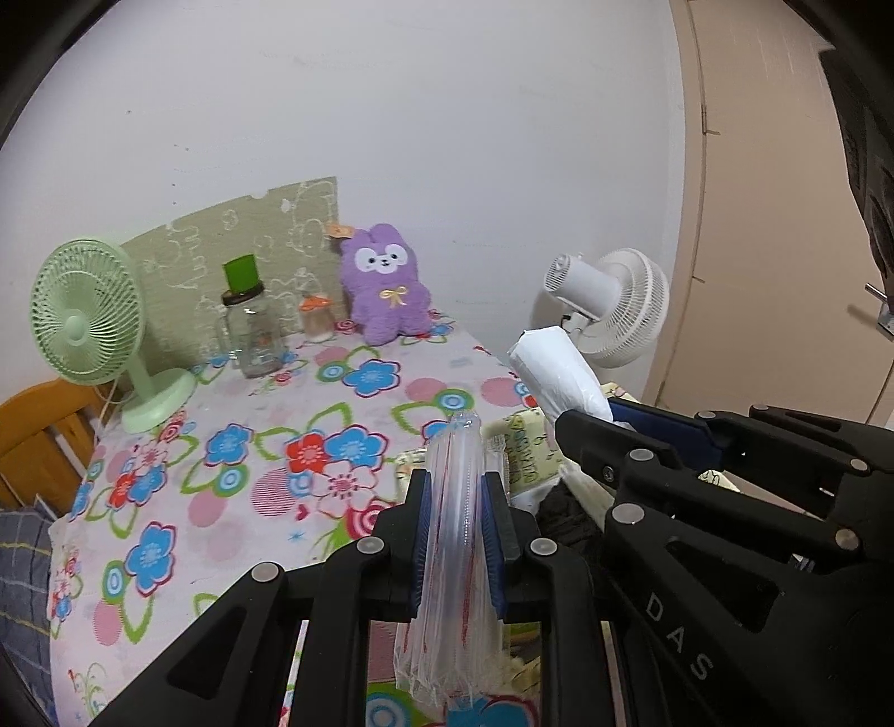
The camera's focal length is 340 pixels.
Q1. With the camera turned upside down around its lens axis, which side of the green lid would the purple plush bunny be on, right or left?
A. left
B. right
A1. A. left

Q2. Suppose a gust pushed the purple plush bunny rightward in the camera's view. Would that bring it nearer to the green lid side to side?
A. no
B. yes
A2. A. no

